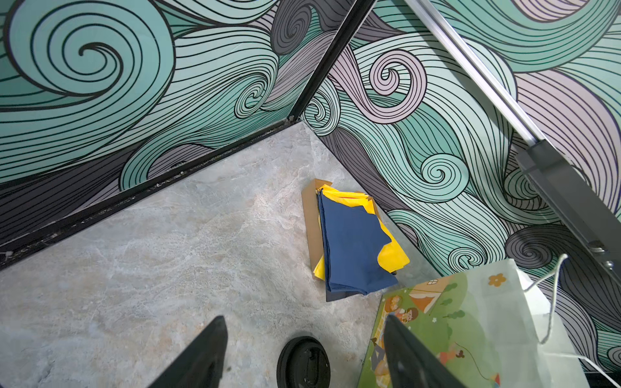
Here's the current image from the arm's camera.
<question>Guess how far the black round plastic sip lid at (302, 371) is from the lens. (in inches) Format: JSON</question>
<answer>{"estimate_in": 12.7}</answer>
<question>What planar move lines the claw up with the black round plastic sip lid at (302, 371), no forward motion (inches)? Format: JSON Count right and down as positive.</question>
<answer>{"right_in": -0.1, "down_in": 10.6}</answer>
